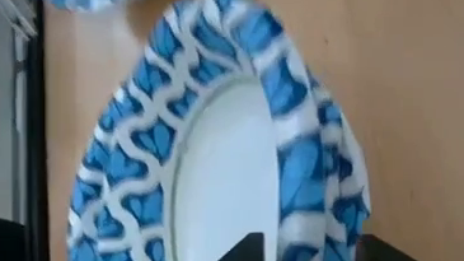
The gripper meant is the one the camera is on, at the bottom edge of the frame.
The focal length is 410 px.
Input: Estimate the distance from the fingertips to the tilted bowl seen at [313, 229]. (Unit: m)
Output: About 0.015m from the tilted bowl seen at [313, 229].
